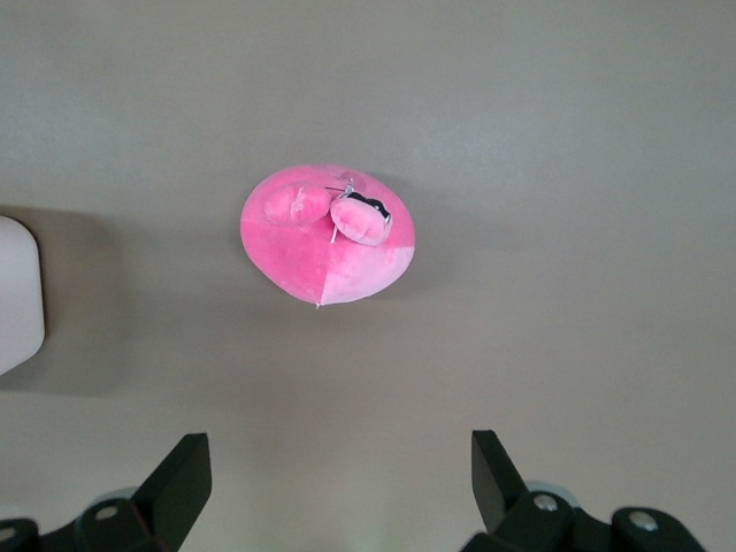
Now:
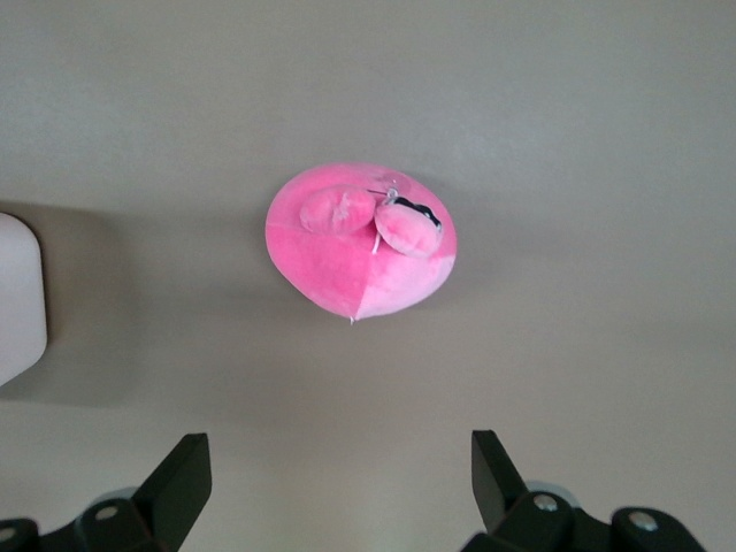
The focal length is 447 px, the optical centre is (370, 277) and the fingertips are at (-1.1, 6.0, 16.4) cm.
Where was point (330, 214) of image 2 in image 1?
[289, 207]
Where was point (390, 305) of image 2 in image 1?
[351, 291]
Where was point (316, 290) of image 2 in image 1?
[285, 278]
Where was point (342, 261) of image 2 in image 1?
[304, 251]
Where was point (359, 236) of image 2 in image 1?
[319, 228]
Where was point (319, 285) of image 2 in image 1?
[286, 274]
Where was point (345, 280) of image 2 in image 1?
[308, 267]
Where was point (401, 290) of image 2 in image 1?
[361, 276]
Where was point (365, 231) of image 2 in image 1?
[324, 223]
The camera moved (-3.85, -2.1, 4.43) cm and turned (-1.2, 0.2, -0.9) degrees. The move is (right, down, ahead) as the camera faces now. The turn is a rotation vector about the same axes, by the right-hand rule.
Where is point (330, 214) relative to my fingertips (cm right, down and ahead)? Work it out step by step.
Match in image 1: (289, 207)
Lens distortion: small
Without the rotation = (289, 207) rotated by (1.2, -0.2, 0.9) degrees = (288, 196)
Shift in x = 288 − 330 = -42 px
Pixels from centre = 288 − 370 = -82 px
Depth = (focal length × move right − pixels from centre × move ahead) ÷ shift = (447 × (-3.85) − (-82) × 4.43) ÷ (-42) = (-1720.95 − (-363.26)) ÷ (-42) = -1357.69 ÷ (-42) = 32.3 cm
Right of the camera = (x − centre x) × depth ÷ focal length = (330 − 370) × 32.3 ÷ 447 = -2.9 cm
Down from the camera = (y − centre y) × depth ÷ focal length = (214 − 277) × 32.3 ÷ 447 = -4.6 cm
Offset = (right, down, depth) − fingertips = (-2.9, -4.6, 32.3) − (-1.1, 6.0, 16.4) = (-1.8, -10.6, 15.9) cm
Would the fingertips close on that exact spot? no
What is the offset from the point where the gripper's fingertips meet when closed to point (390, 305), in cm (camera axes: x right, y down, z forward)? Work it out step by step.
Match in image 1: (351, 291)
Lens distortion: small
Without the rotation = (351, 291) rotated by (1.2, -0.2, 0.9) degrees = (349, 281)
Shift in x = 349 − 390 = -41 px
Pixels from centre = 349 − 370 = -21 px
Depth = (focal length × move right − pixels from centre × move ahead) ÷ shift = (447 × (-3.85) − (-21) × 4.43) ÷ (-41) = (-1720.95 − (-93.03)) ÷ (-41) = -1627.92 ÷ (-41) = 39.7 cm
Right of the camera = (x − centre x) × depth ÷ focal length = (390 − 370) × 39.7 ÷ 447 = 1.8 cm
Down from the camera = (y − centre y) × depth ÷ focal length = (305 − 277) × 39.7 ÷ 447 = 2.5 cm
Offset = (right, down, depth) − fingertips = (1.8, 2.5, 39.7) − (-1.1, 6.0, 16.4) = (2.9, -3.5, 23.3) cm
Would the fingertips close on that exact spot? no
